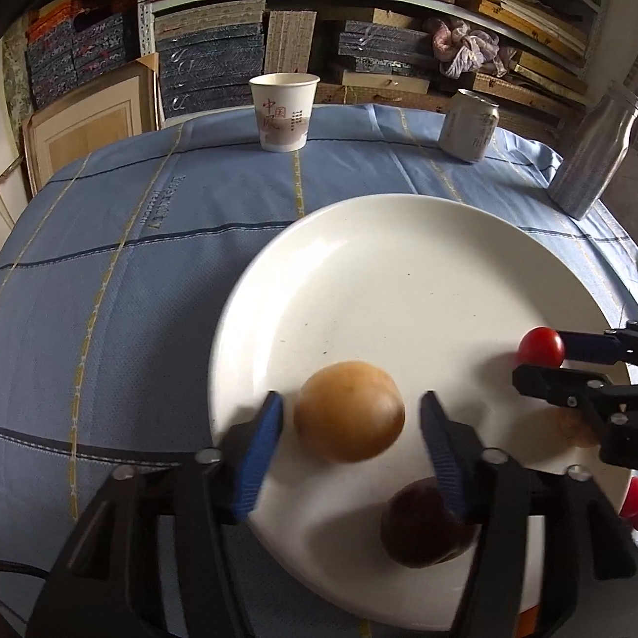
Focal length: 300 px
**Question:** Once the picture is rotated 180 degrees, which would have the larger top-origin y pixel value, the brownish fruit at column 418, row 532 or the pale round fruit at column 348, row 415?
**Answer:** The pale round fruit.

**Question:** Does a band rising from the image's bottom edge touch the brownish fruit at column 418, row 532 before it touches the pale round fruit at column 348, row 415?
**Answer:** Yes.

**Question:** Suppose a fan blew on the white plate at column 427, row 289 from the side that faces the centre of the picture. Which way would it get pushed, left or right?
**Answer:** Right.

